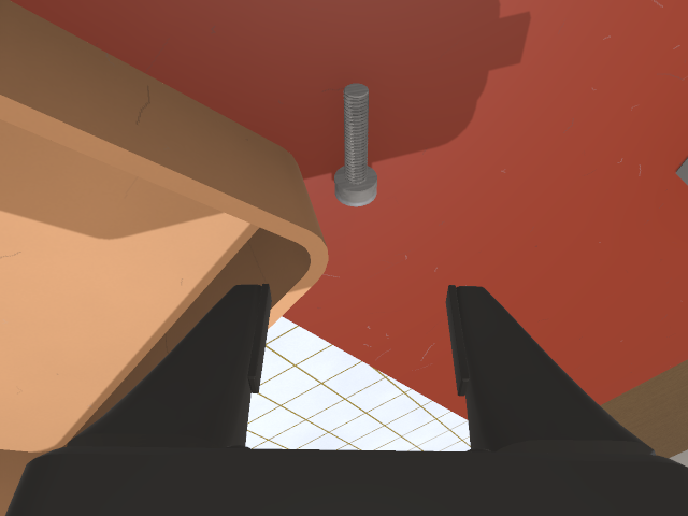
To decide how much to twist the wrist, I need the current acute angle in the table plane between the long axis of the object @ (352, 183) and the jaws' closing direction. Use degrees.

90

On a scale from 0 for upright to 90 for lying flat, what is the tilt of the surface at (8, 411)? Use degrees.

90

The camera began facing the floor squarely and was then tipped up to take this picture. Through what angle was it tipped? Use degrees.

50

